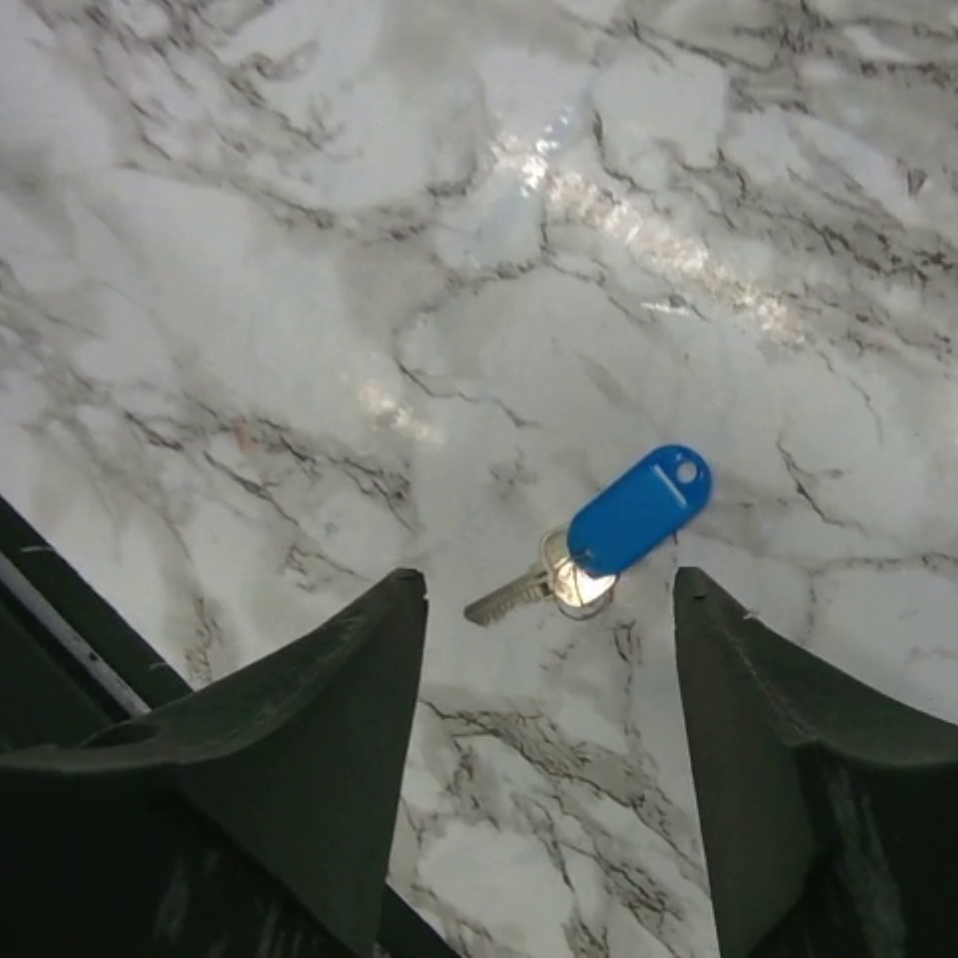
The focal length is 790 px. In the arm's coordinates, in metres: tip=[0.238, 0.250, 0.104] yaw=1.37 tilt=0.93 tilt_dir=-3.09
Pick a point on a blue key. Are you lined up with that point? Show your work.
Blue key: pixel (659, 493)
Where the gripper would land if it went straight down: (649, 554)
Offset right in the image ≈ 0.003 m
Offset up in the image ≈ 0.018 m
Image right, in the arm's axes = (cos(yaw), sin(yaw)) = (cos(1.37), sin(1.37)) = (0.199, 0.980)
Image up, in the arm's axes = (-sin(yaw), cos(yaw)) = (-0.980, 0.199)
Move = offset right * image right + offset up * image up = 0.003 * (0.199, 0.980) + 0.018 * (-0.980, 0.199) = (-0.017, 0.007) m
Target = tip + move = (0.238, 0.250) + (-0.017, 0.007) = (0.221, 0.257) m
Length of the move = sqrt((-0.017)^2 + 0.007^2) = 0.018 m
Lined up (within 0.02 m)? 0.018 < 0.02, so yes
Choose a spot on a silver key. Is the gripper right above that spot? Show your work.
Silver key: pixel (553, 577)
Where the gripper would land if it went straight down: (649, 554)
Offset right in the image ≈ -0.032 m
Offset up in the image ≈ -0.008 m
Image right, in the arm's axes = (cos(yaw), sin(yaw)) = (cos(1.37), sin(1.37)) = (0.199, 0.980)
Image up, in the arm's axes = (-sin(yaw), cos(yaw)) = (-0.980, 0.199)
Move = offset right * image right + offset up * image up = -0.032 * (0.199, 0.980) + (-0.008) * (-0.980, 0.199) = (0.001, -0.033) m
Target = tip + move = (0.238, 0.250) + (0.001, -0.033) = (0.239, 0.217) m
Length of the move = sqrt(0.001^2 + (-0.033)^2) = 0.033 m
Lined up (within 0.02 m)? 0.033 >= 0.02, so no
